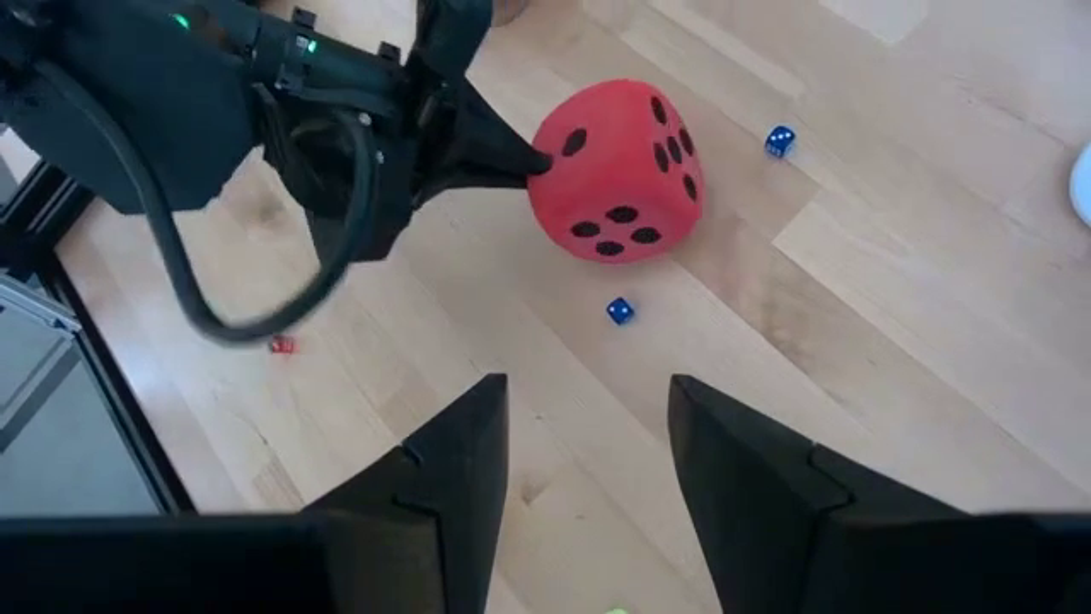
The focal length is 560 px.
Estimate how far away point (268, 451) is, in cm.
45.3
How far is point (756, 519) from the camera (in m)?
0.072
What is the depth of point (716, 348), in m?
0.352
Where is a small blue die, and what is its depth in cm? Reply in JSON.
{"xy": [781, 137], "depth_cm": 34.7}
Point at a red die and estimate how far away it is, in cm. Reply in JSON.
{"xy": [619, 193], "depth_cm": 29.7}
